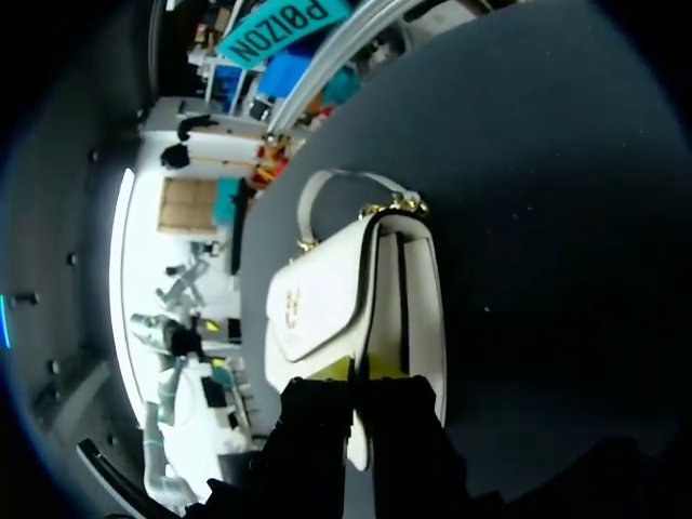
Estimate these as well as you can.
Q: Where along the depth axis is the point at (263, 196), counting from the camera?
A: 589 mm
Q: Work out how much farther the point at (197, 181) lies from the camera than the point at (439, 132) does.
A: 2506 mm
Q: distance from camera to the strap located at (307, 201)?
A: 298 mm
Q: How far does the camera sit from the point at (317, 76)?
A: 492 mm
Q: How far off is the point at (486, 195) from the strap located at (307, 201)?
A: 240 mm
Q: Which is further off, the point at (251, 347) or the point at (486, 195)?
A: the point at (251, 347)
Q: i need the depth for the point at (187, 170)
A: 2476 mm
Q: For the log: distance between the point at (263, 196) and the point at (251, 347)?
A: 487 mm
